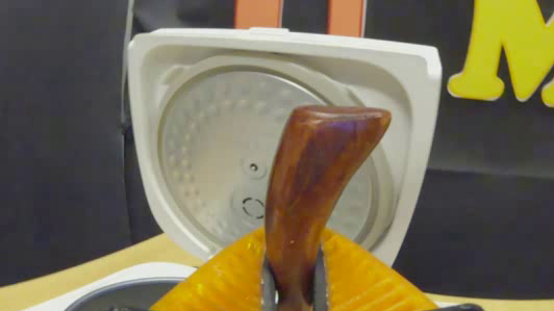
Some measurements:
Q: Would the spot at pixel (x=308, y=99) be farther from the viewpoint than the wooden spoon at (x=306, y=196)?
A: Yes
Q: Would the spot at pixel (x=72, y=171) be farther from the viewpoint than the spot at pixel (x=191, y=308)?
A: Yes
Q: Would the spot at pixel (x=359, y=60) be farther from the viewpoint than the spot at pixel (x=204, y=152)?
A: No
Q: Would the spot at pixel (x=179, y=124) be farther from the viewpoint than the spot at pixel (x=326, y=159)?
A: Yes
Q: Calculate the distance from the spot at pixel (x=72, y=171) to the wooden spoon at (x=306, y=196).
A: 77.8 centimetres
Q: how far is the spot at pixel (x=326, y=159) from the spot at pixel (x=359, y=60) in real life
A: 10.4 centimetres
